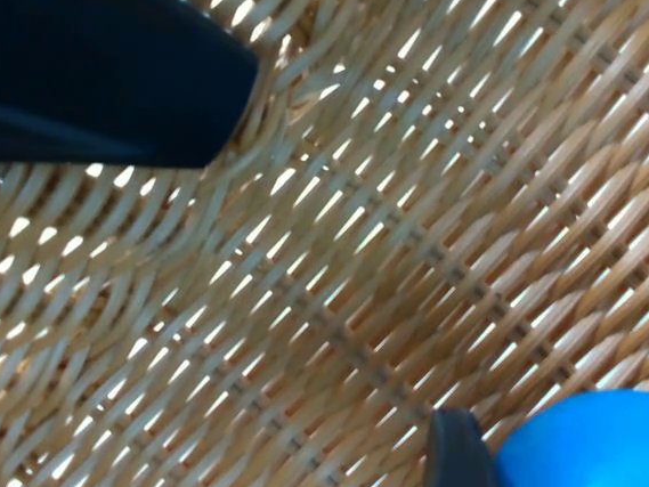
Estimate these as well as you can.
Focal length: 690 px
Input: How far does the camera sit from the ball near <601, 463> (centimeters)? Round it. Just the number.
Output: 10
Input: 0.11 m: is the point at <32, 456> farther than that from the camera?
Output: Yes
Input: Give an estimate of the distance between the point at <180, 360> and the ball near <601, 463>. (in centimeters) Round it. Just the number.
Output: 10
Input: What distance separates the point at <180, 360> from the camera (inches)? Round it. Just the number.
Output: 6
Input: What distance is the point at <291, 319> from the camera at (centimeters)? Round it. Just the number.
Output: 16
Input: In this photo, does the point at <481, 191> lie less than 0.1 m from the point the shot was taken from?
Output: No
